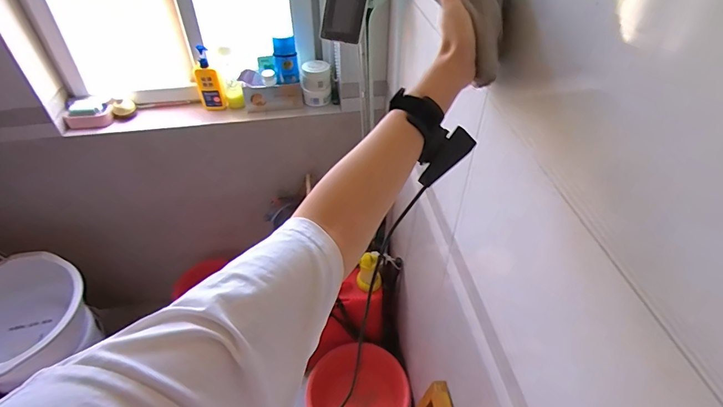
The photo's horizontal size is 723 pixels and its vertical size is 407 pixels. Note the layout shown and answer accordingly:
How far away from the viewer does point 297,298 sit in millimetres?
295

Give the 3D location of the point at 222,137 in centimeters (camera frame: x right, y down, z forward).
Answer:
(-48.7, -22.9, 142.7)

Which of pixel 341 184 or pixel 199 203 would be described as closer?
pixel 341 184

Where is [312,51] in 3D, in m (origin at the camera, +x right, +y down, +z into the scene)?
(-0.156, -0.489, 1.318)

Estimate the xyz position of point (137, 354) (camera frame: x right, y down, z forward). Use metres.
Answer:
(-0.121, 0.081, 0.220)

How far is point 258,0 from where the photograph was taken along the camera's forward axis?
1445 millimetres

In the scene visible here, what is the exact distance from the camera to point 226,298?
260 millimetres

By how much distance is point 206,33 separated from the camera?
1.235 metres

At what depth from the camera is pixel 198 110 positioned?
52.42 inches

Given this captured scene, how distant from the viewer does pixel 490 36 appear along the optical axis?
462 mm

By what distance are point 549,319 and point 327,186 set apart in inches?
14.98

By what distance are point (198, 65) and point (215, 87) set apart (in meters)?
0.078

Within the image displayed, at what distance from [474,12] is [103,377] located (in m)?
0.457

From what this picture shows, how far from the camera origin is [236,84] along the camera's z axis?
127.1 cm

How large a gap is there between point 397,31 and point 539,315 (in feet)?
2.637

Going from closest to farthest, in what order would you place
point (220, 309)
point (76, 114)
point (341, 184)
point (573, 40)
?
point (220, 309), point (341, 184), point (573, 40), point (76, 114)

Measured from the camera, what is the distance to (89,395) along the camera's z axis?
0.634 ft

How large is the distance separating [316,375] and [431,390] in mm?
571

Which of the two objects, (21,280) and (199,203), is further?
(199,203)

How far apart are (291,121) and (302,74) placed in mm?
168

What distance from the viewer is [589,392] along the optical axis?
0.471 m

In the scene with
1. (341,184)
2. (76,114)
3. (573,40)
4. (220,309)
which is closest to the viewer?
(220,309)
